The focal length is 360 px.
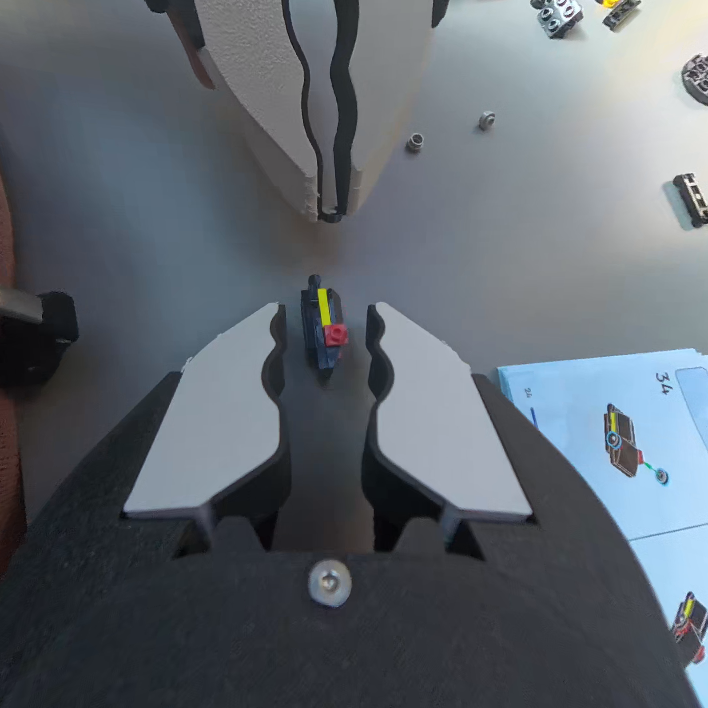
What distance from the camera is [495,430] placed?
81 millimetres

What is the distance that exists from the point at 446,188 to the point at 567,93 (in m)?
0.098

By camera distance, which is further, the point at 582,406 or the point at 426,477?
the point at 582,406

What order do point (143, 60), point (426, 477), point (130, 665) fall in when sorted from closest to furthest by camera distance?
point (130, 665)
point (426, 477)
point (143, 60)

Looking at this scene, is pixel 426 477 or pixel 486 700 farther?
pixel 426 477

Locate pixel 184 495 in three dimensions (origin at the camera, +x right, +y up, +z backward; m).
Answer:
(-0.031, -0.025, -0.063)

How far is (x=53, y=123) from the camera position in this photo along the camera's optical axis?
0.459 feet

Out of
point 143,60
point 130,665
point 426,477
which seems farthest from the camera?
point 143,60

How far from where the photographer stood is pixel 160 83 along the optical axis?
0.500 ft

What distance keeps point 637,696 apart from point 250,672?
0.144 ft

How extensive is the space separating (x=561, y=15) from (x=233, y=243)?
0.222 metres

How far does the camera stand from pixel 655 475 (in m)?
0.157

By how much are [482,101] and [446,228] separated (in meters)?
0.079

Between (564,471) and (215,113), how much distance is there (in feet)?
0.622

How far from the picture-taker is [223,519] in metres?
0.064

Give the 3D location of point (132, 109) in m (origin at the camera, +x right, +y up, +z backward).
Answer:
(-0.101, 0.111, -0.148)

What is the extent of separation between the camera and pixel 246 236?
0.150m

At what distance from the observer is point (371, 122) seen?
0.103 m

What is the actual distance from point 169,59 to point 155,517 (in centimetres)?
20.0

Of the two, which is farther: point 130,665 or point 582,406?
point 582,406

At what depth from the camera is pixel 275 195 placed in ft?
0.511

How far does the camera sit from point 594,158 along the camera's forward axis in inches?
7.64

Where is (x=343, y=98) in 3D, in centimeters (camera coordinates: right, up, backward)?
(-0.4, 7.8, -10.4)
